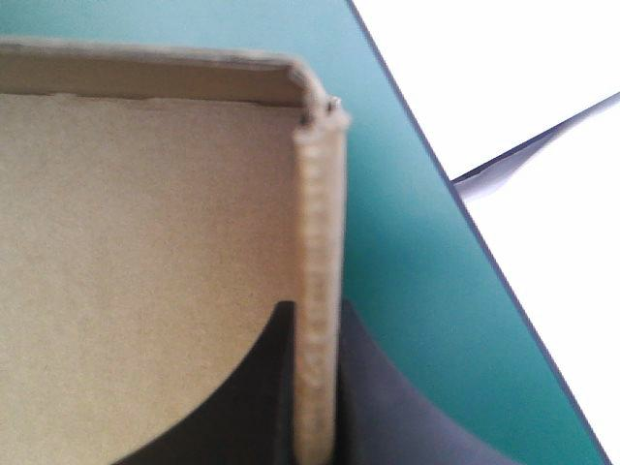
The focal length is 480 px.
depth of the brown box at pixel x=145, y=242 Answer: About 16.8 centimeters from the camera.
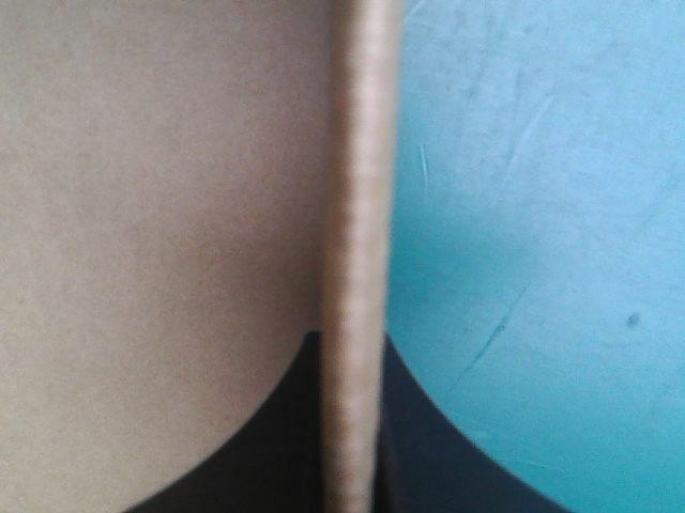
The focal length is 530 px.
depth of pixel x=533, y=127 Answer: About 14.5 centimeters from the camera.
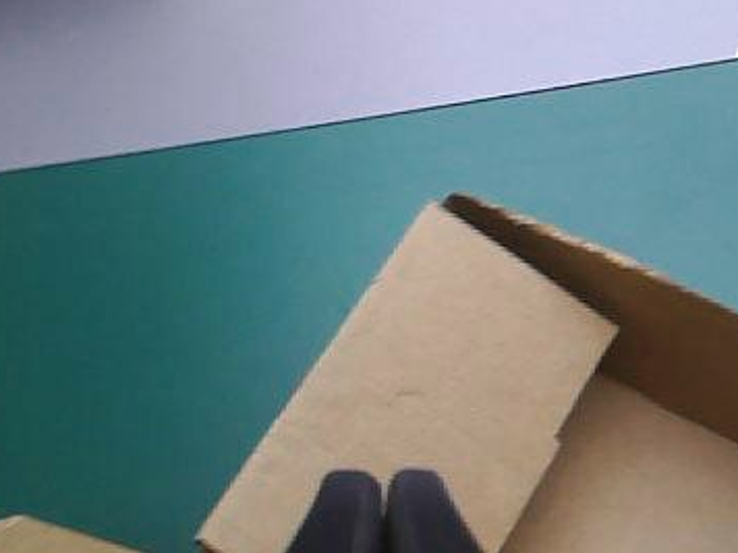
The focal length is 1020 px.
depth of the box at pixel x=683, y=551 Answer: About 45.9 centimeters from the camera.
